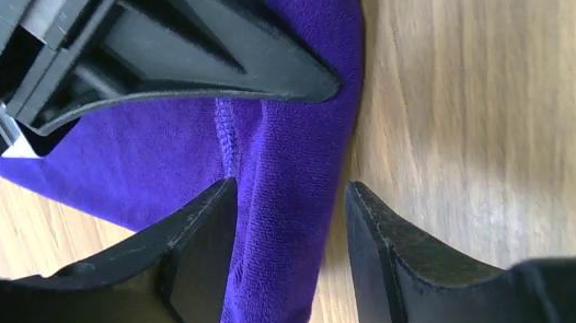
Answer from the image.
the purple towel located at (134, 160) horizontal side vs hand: Left
